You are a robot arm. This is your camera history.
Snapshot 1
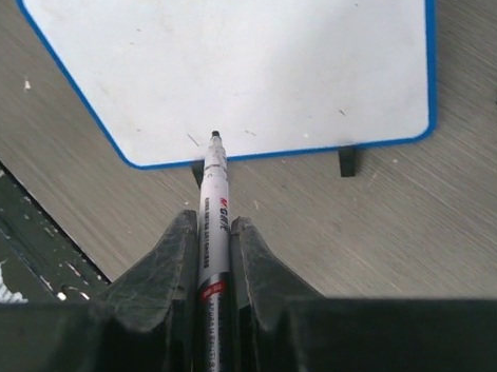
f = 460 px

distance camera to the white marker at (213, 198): 150 mm
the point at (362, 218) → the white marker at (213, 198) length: 302 mm
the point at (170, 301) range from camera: 79 mm
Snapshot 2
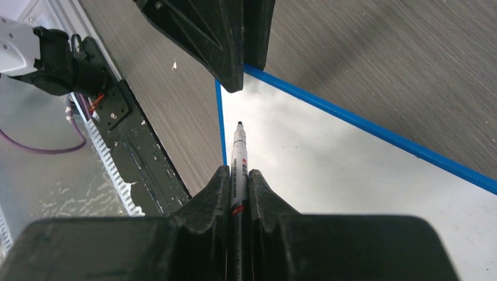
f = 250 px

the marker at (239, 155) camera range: 151 mm
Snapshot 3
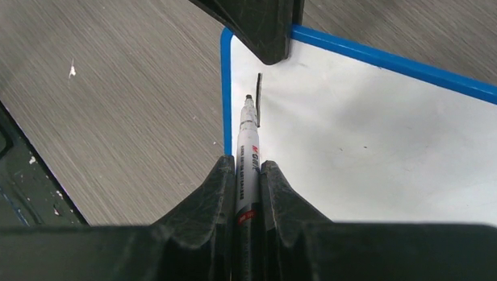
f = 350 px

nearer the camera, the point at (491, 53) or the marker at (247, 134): The marker at (247, 134)
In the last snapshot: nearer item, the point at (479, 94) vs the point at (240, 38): The point at (479, 94)
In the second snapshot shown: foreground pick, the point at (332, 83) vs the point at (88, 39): The point at (332, 83)
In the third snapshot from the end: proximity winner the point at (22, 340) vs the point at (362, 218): The point at (22, 340)
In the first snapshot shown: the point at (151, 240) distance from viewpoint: 496 mm
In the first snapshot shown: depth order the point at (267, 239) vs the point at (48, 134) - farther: The point at (48, 134)
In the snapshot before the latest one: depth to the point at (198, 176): 417 mm
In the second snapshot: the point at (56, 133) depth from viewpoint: 545 mm
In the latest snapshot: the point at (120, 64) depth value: 393 mm
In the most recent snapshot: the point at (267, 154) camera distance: 233 mm
